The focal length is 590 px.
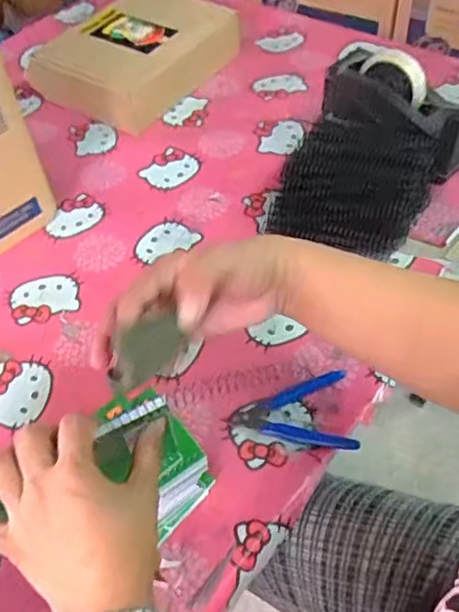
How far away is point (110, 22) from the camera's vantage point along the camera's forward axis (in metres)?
0.948

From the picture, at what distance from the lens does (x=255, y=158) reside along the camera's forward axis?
835mm

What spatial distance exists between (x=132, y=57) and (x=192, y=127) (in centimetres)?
13.3

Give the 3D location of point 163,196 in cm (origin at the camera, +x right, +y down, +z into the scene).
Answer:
(-8.9, -14.6, 79.3)

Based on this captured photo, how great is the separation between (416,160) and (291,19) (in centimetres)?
46.2

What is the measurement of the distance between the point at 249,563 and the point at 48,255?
0.446 meters

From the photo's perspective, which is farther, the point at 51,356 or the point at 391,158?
the point at 391,158

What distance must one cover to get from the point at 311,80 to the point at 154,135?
0.258 meters

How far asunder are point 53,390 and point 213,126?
1.540ft

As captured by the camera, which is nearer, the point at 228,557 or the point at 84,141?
the point at 228,557

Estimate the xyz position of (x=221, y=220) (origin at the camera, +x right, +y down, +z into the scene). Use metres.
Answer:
(-0.010, -0.109, 0.761)

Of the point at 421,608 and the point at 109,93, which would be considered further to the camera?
the point at 109,93

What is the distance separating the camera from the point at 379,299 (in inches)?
16.55

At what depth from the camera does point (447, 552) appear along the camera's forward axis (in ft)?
1.601

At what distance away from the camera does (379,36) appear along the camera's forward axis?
994 mm

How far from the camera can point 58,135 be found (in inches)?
34.75

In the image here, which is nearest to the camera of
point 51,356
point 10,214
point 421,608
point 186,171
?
point 421,608

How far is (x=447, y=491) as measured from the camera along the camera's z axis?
1.239 metres

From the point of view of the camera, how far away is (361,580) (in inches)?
19.79

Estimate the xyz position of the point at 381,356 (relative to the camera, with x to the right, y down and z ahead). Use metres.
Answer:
(0.110, 0.037, 0.432)

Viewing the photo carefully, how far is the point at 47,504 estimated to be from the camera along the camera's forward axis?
0.334 meters

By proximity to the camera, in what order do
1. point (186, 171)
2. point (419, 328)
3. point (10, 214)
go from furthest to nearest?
point (186, 171) → point (10, 214) → point (419, 328)

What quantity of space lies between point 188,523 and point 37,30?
3.208ft
